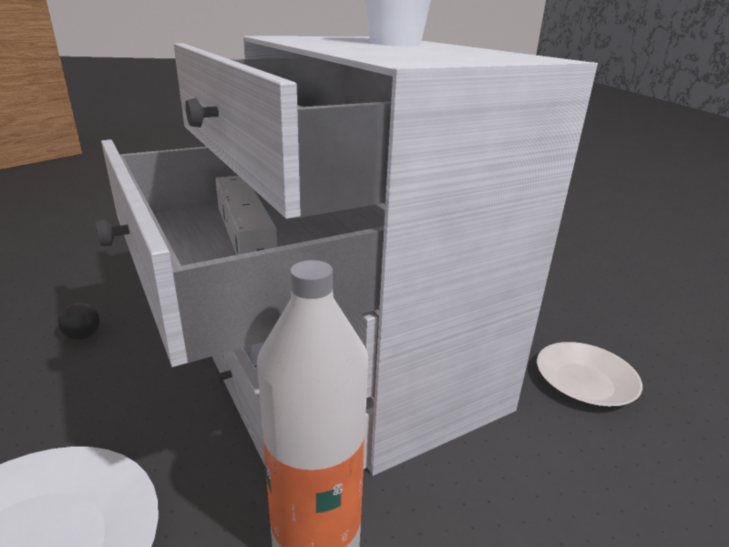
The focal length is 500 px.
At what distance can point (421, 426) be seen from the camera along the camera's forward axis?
0.588 meters

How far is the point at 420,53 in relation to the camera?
1.683 ft

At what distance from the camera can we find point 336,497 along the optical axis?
42.1cm

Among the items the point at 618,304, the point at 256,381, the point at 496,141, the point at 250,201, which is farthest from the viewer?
the point at 618,304

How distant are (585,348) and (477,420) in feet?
0.830

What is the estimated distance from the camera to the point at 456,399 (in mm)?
602

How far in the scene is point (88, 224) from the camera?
46.70 inches

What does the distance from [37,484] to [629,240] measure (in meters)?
1.238

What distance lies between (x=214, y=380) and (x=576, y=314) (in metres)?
0.638

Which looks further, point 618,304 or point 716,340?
point 618,304

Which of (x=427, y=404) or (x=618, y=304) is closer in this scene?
(x=427, y=404)

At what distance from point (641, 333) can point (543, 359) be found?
0.759ft

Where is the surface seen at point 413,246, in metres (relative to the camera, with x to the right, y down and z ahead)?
(0.045, -0.025, 0.460)

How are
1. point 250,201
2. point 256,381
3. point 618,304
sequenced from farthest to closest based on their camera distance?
point 618,304
point 250,201
point 256,381

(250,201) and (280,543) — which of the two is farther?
(250,201)

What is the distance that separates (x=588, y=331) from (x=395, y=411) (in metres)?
0.469

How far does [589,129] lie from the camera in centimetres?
235.8

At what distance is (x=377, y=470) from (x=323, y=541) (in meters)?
0.150

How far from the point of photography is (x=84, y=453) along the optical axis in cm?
57.6

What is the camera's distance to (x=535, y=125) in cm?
47.1

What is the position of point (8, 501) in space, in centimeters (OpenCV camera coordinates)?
(-37.6, 24.1, 53.0)

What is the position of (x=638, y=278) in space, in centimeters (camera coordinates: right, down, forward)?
(56.7, 1.0, 104.0)

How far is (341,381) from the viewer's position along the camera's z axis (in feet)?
1.207
